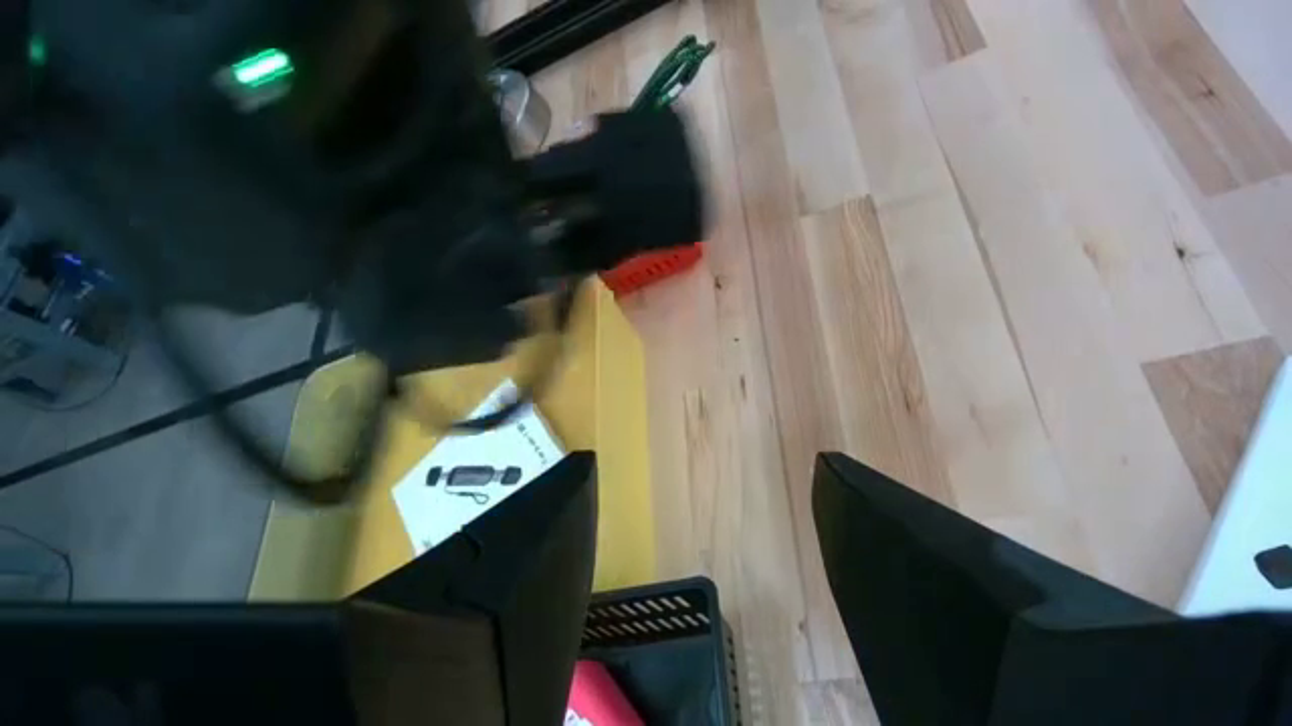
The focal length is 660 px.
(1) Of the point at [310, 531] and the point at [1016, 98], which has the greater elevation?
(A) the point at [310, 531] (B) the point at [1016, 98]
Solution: (A)
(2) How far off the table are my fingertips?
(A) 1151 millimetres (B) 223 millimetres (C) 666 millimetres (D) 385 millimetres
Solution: (B)
